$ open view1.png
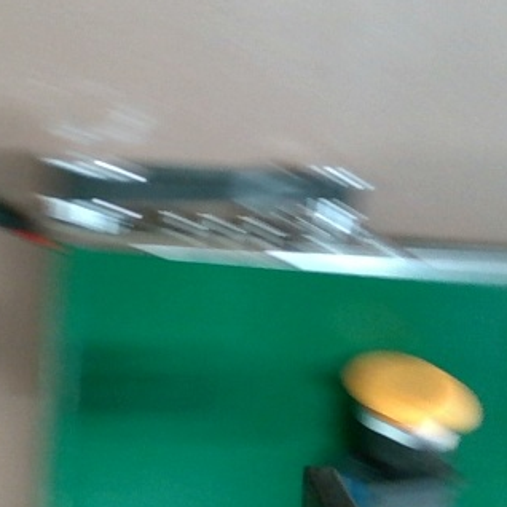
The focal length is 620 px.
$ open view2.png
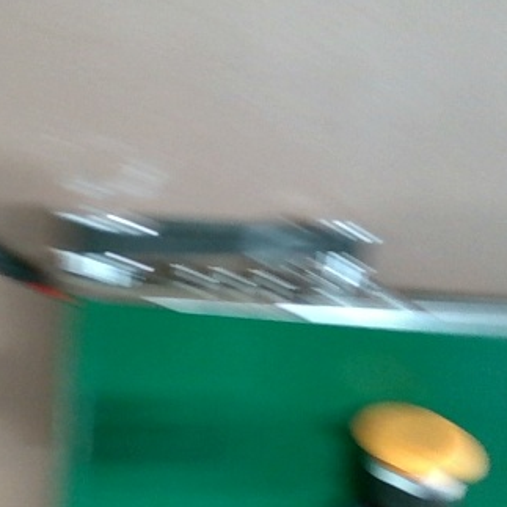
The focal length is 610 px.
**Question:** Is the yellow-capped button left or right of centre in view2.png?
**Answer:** right

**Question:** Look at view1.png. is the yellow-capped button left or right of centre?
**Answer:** right

